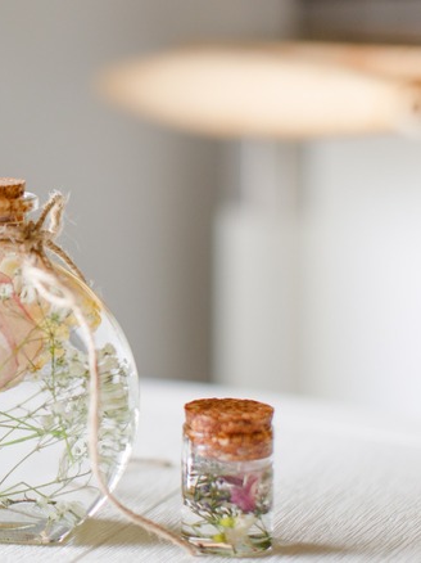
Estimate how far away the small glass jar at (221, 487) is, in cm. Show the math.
Edge pixels: (228, 398), (225, 556)
Actual size ≈ 4.6 cm
Size in the image = sqrt((228 - 225)^2 + (556 - 398)^2) = 158 px
Focal length ≈ 2320 px
Depth = focal length * actual size / size in the image = 2320 * 4.6 / 158 = 67.5 cm
